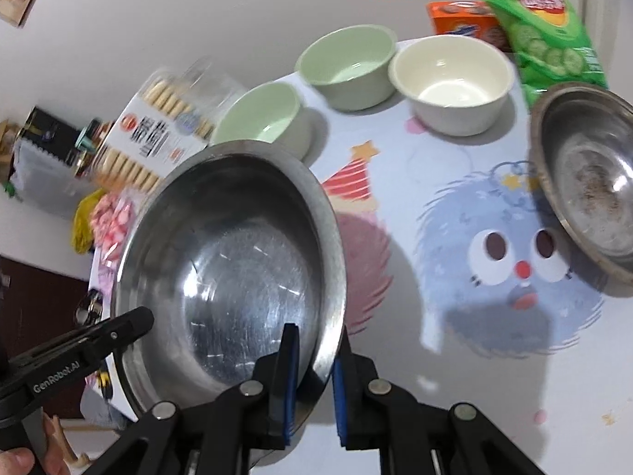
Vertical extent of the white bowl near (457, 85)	5.8 cm.
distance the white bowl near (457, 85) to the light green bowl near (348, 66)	14.1 cm.
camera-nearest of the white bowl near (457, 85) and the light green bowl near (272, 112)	The white bowl.
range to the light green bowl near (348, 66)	29.6 cm.
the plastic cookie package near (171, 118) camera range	33.8 cm.
